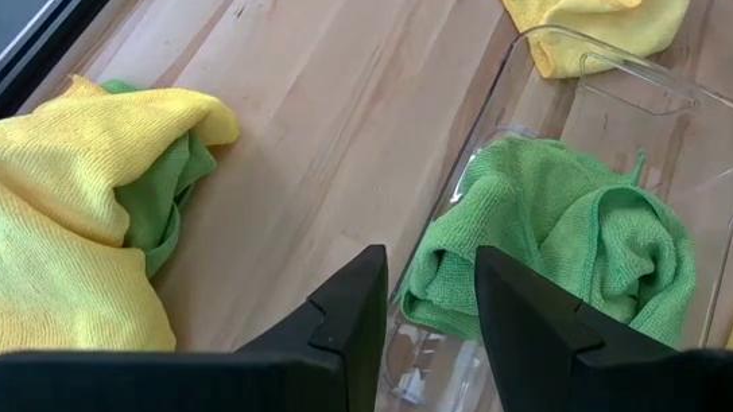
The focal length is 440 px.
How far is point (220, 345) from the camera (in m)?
0.302
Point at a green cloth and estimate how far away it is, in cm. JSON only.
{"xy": [550, 208], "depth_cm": 27.7}
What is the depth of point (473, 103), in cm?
37.1
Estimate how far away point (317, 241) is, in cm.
32.8
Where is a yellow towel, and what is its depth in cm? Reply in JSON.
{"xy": [59, 294], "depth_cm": 24.4}
